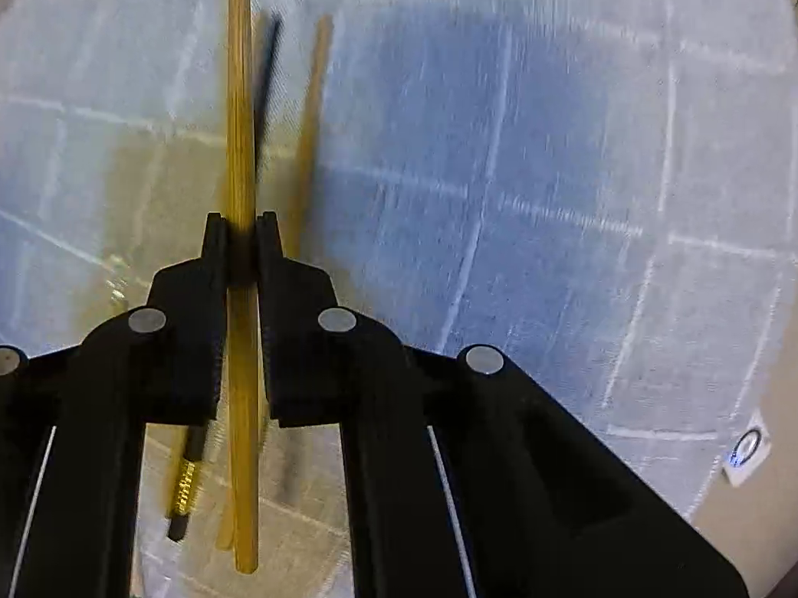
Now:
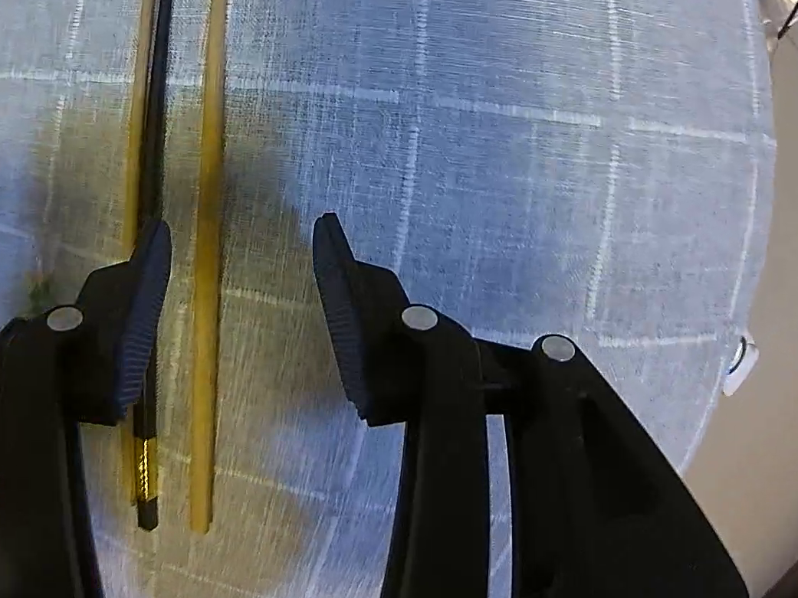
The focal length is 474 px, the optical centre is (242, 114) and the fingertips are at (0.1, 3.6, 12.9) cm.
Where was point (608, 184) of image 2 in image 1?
[640, 290]
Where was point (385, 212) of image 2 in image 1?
[440, 294]
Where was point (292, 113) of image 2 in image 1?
[371, 196]
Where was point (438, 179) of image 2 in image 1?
[491, 271]
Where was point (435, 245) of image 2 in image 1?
[479, 328]
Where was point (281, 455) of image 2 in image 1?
[311, 492]
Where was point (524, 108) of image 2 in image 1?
[577, 214]
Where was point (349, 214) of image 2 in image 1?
[408, 293]
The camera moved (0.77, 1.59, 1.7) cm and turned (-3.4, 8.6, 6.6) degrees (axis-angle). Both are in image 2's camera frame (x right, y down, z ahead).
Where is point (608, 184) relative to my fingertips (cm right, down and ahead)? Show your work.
Same point in image 1: (640, 290)
Lens distortion: too large to triangulate
Depth by eye ≈ 11.6 cm
Right of the camera ≈ 11.6 cm
Down from the camera ≈ 2.2 cm
From the fingertips = (right, down, depth) − fingertips = (11.6, 2.2, 11.6) − (0.1, 3.6, 12.9) = (11.5, -1.4, -1.3) cm
Between the fingers? no
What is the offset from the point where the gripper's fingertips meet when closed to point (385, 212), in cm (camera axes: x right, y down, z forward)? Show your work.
Same point in image 1: (440, 294)
Lens distortion: too large to triangulate
Depth by eye ≈ 14.1 cm
Right of the camera ≈ 4.4 cm
Down from the camera ≈ 3.1 cm
From the fingertips = (right, down, depth) − fingertips = (4.4, 3.1, 14.1) − (0.1, 3.6, 12.9) = (4.3, -0.5, 1.2) cm
Between the fingers? maybe
